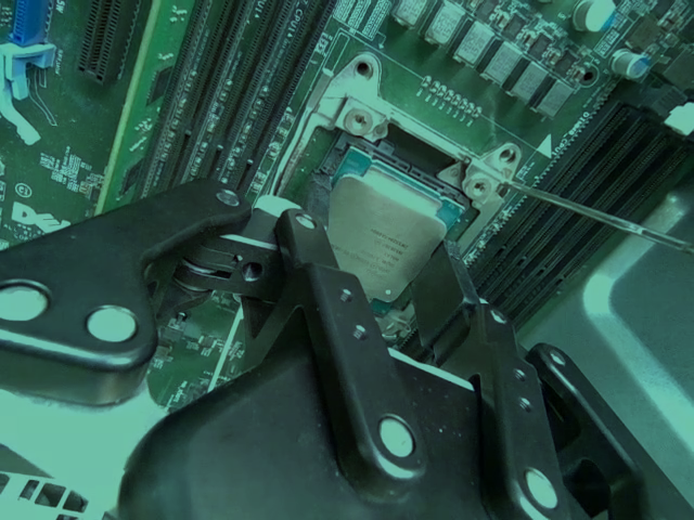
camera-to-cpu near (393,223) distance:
145mm.
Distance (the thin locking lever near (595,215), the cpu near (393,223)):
60mm.
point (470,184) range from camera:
142mm.
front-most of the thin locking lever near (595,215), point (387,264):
The thin locking lever near (595,215).
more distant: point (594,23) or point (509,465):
Point (594,23).
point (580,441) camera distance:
98mm.
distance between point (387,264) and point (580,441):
79mm.
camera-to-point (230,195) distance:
108mm.
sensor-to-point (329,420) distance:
66mm.
